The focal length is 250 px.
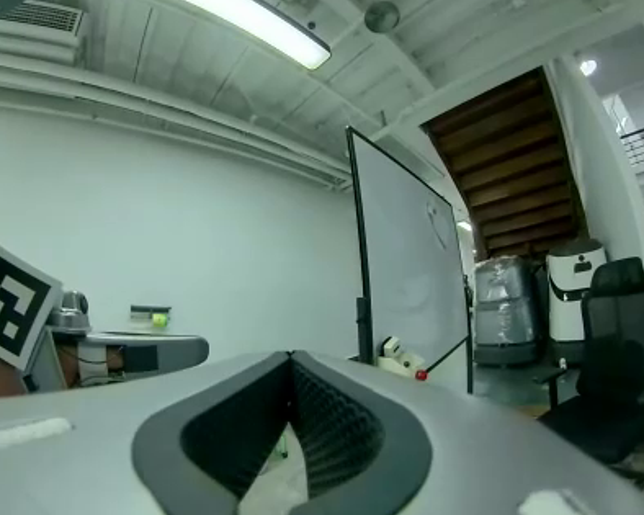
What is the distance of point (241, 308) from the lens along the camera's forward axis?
2.068m

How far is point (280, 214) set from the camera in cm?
256.0

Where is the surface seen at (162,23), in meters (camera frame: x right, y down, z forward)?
(-1.021, -1.552, 1.010)

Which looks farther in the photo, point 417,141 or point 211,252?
point 417,141

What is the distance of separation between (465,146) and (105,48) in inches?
130.31

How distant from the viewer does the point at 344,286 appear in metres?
3.033

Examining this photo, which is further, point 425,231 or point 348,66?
point 348,66

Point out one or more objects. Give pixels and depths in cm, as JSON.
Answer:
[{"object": "white panel", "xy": [411, 257], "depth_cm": 93.2}]

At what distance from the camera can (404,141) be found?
7.696 feet

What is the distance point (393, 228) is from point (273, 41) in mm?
1220

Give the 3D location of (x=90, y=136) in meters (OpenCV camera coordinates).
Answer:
(-1.888, -0.972, 1.364)

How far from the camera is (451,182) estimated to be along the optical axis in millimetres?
3457

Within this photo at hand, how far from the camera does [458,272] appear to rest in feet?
4.678

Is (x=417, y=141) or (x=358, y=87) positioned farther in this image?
(x=417, y=141)

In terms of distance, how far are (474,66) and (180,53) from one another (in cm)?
225.0

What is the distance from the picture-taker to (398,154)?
286.7 centimetres

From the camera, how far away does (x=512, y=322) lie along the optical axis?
2065 millimetres

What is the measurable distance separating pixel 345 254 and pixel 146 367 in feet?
10.050
